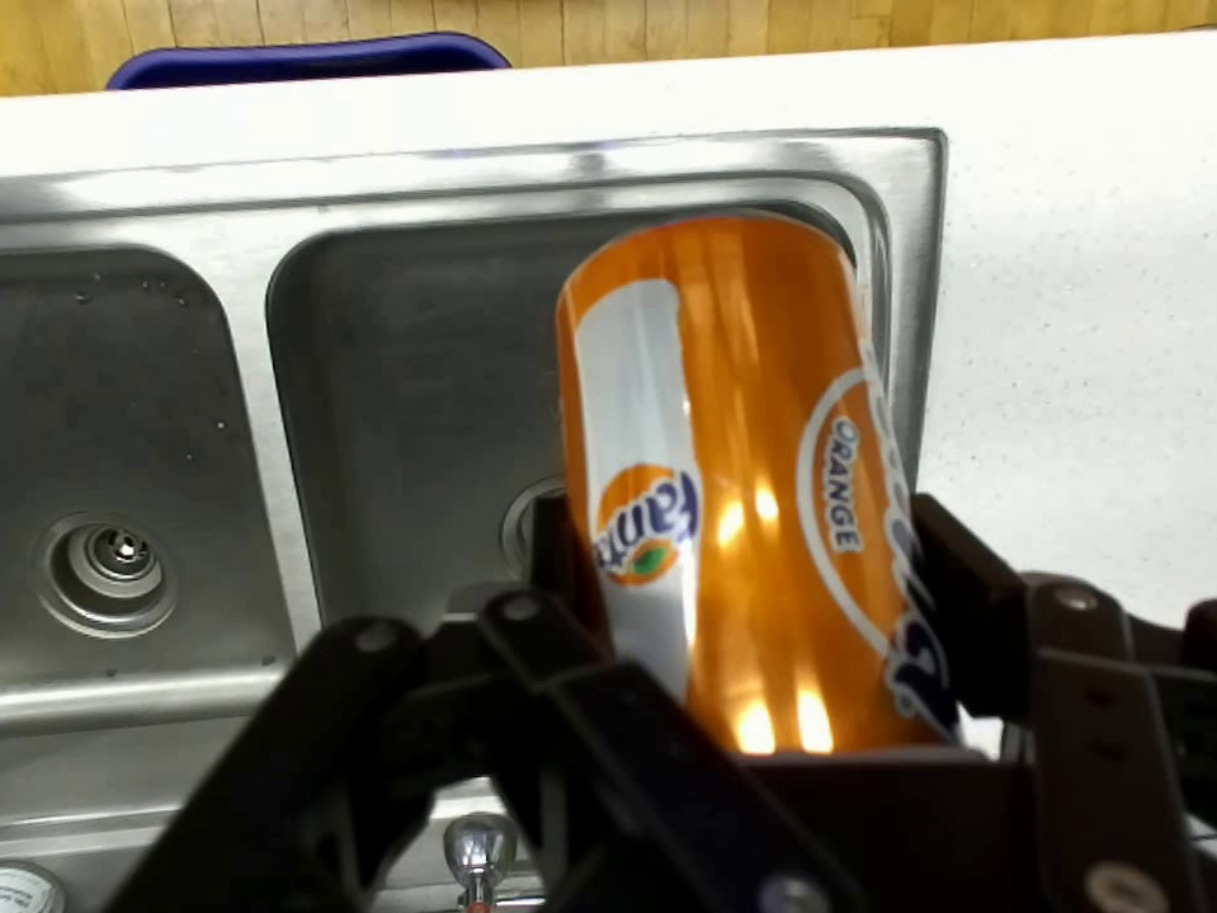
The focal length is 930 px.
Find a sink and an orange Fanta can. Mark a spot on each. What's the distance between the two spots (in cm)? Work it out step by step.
Sink: at (263, 382), depth ≈ 56.5 cm
Orange Fanta can: at (732, 419), depth ≈ 13.8 cm
Difference in the image plane ≈ 21.1 cm
Depth difference = 56.5 - 13.8 = 42.7 cm
Straight-line distance = √(difference in the image plane² + depth difference²) = √(21.1² + 42.7²) = 47.6 cm
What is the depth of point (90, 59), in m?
1.24
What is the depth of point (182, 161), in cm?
51.0
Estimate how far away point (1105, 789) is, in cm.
8.1
